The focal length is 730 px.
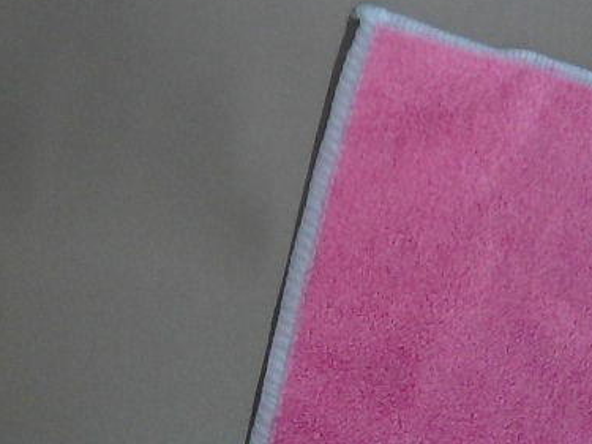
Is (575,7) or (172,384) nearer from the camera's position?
(172,384)

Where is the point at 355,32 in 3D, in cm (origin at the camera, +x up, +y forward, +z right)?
(6.2, 23.7, 2.0)

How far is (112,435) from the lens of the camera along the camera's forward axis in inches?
8.82

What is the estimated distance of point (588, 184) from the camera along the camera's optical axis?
0.27 m

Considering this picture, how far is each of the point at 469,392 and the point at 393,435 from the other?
32mm

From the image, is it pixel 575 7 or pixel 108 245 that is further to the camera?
pixel 575 7

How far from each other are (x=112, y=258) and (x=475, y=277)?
122 millimetres

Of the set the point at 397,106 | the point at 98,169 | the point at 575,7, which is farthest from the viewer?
the point at 575,7

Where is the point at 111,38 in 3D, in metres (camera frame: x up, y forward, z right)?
(0.054, 0.215, -0.054)

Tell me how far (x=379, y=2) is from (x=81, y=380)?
0.15 meters

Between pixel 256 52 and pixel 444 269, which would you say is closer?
pixel 256 52

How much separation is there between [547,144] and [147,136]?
14.2cm

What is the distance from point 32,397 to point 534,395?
16.9 cm

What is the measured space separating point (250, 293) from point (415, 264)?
0.06 m

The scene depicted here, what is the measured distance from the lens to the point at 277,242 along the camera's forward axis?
0.23 metres

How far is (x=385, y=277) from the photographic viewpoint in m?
0.24

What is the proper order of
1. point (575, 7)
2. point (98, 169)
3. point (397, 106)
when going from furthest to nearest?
point (575, 7) > point (397, 106) > point (98, 169)

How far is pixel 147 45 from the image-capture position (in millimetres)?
218

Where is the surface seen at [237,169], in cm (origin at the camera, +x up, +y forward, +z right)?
(1.6, 22.9, -1.8)

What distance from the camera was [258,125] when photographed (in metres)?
0.23

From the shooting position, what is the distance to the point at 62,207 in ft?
0.70

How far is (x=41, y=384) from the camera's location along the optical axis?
217 millimetres

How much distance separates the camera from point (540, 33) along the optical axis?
0.26 meters
